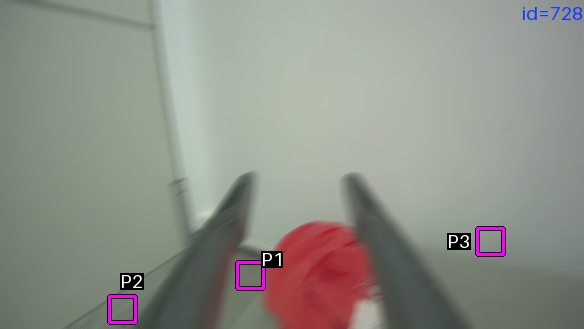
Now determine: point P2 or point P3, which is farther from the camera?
Point P2

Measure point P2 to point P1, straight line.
434mm

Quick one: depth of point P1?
824mm

